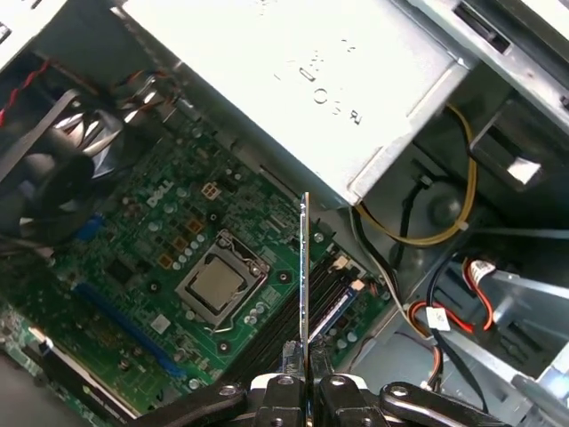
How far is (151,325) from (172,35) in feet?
0.742

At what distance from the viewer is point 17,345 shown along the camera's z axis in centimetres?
28.6

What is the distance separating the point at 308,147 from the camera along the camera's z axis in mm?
149

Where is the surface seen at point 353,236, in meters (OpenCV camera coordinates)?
(0.059, 0.015, 0.300)

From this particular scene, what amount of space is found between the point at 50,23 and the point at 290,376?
16.0 cm

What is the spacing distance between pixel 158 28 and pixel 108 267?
205mm

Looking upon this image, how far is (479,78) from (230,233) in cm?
20.1

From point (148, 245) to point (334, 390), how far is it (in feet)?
0.752

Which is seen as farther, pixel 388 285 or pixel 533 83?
pixel 388 285

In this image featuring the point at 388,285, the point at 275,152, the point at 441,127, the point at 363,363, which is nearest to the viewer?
the point at 275,152

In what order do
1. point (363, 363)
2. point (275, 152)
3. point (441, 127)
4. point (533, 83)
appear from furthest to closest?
point (363, 363) > point (441, 127) > point (275, 152) > point (533, 83)

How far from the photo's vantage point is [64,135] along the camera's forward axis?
17.7 centimetres

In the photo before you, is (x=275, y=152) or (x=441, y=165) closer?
(x=275, y=152)

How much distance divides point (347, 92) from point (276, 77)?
3.1cm

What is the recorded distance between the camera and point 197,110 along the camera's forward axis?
29.4 centimetres

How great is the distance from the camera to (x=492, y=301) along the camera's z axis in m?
0.287

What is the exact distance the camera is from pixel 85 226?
0.897ft

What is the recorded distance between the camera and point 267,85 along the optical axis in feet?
0.489

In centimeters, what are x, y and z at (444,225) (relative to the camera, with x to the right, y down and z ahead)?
(13.9, 0.6, 30.4)

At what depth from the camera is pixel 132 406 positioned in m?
0.217

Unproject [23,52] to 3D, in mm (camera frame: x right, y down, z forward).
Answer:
(-102, -65, 137)

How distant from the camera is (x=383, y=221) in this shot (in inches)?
11.93

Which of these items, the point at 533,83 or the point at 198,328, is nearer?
the point at 533,83
